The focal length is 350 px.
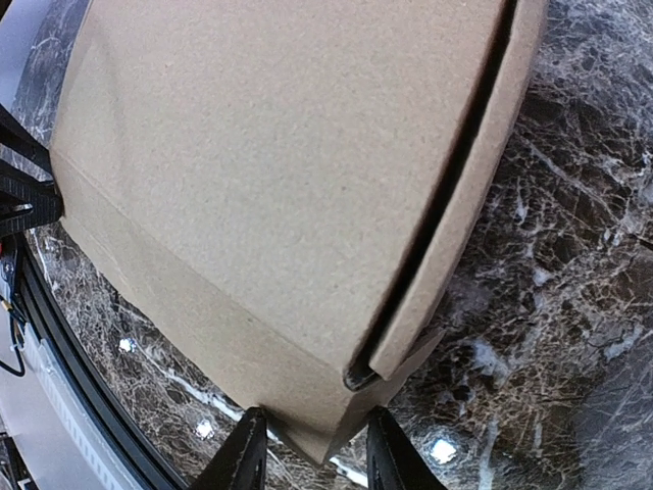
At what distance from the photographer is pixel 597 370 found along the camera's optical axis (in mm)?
81

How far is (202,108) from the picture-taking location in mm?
80

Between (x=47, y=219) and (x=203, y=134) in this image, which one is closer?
(x=203, y=134)

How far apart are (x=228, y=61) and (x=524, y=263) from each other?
101mm

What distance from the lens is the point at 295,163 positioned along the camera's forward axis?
0.228ft

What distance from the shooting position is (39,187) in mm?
133

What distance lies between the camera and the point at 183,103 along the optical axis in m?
0.083

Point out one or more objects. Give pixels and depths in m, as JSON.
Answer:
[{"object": "box", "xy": [277, 174], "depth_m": 0.072}]

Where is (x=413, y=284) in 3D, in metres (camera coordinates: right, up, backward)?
(0.018, -0.007, -0.062)

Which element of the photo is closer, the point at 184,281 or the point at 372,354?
the point at 372,354

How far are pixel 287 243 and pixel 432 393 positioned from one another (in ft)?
0.249

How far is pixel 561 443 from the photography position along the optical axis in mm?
85

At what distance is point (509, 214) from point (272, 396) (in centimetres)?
8.8

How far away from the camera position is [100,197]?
112 millimetres

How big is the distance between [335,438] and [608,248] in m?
0.098

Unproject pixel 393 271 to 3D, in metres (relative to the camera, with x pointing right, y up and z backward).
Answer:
(0.014, -0.005, -0.062)

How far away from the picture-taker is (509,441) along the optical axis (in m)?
0.094

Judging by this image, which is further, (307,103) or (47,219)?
(47,219)
